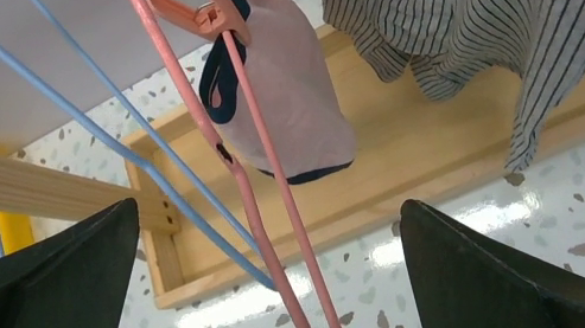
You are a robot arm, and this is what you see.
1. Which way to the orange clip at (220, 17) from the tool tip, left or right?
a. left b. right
a
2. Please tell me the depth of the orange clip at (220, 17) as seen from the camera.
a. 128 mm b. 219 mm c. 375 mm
b
